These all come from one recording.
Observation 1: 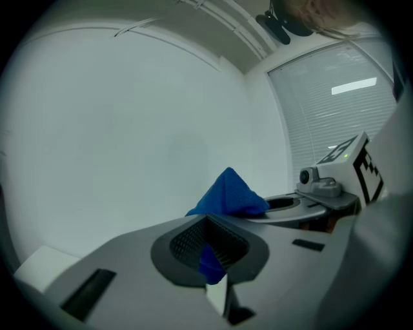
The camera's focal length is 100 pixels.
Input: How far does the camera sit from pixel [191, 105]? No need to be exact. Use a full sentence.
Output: Seen from the camera, pixel [191, 105] lies at a depth of 47 cm.
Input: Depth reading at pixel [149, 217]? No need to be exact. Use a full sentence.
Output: Measured from the camera, pixel [149, 217] is 32 cm away.
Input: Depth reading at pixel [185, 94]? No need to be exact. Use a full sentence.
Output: The camera sees pixel [185, 94] at a depth of 46 cm.
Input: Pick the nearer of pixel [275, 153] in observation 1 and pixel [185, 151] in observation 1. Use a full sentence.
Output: Pixel [275, 153] in observation 1 and pixel [185, 151] in observation 1 differ in depth, and the closer of them is pixel [185, 151] in observation 1.
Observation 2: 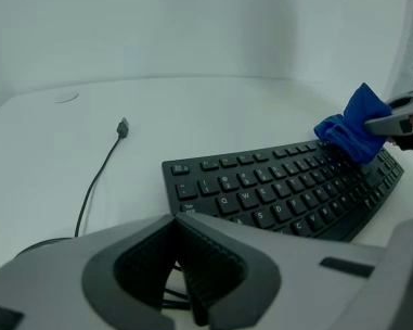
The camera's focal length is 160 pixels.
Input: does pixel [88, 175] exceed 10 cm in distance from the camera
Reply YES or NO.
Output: YES
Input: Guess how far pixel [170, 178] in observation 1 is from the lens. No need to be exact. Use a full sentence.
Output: The distance between the camera and pixel [170, 178] in observation 1 comes out to 38 cm.
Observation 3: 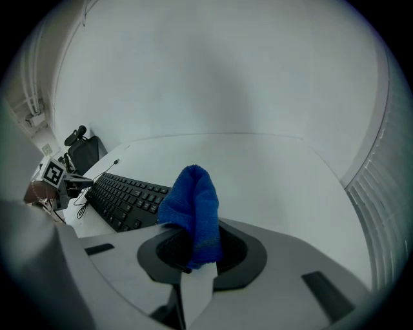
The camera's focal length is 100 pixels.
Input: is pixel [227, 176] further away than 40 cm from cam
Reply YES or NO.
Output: NO
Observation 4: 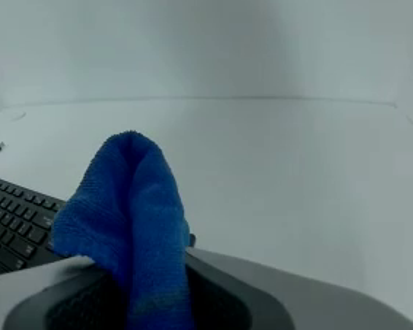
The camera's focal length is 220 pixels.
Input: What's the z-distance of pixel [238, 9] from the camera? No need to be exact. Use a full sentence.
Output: From the lens, pixel [238, 9] is about 36 cm away.
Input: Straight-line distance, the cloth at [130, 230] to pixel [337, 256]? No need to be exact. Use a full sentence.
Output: The real-world distance between the cloth at [130, 230] and pixel [337, 256] is approximately 21 cm.
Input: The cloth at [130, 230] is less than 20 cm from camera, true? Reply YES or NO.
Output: YES
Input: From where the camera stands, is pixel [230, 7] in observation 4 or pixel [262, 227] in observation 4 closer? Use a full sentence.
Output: Between pixel [262, 227] in observation 4 and pixel [230, 7] in observation 4, the nearer to the camera turns out to be pixel [262, 227] in observation 4.
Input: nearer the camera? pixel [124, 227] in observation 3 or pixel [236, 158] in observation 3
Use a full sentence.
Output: From the camera's viewpoint, the closer of pixel [124, 227] in observation 3 and pixel [236, 158] in observation 3 is pixel [124, 227] in observation 3.
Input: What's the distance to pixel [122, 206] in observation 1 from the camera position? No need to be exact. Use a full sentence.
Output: The range from the camera to pixel [122, 206] in observation 1 is 26 cm.
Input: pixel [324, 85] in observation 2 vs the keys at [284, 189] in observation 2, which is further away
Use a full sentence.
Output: Of pixel [324, 85] in observation 2 and the keys at [284, 189] in observation 2, the camera is farther from pixel [324, 85] in observation 2.
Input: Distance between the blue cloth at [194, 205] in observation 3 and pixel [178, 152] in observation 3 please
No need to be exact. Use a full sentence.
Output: The distance separating the blue cloth at [194, 205] in observation 3 and pixel [178, 152] in observation 3 is roughly 30 cm.
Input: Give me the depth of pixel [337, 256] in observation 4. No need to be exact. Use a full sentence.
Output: The camera sees pixel [337, 256] in observation 4 at a depth of 21 cm.
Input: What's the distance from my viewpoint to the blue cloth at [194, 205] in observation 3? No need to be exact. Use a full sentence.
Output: The camera sees the blue cloth at [194, 205] in observation 3 at a depth of 10 cm.
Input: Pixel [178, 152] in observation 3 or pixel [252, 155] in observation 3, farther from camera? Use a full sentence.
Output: Of pixel [178, 152] in observation 3 and pixel [252, 155] in observation 3, the one farther from the camera is pixel [178, 152] in observation 3.
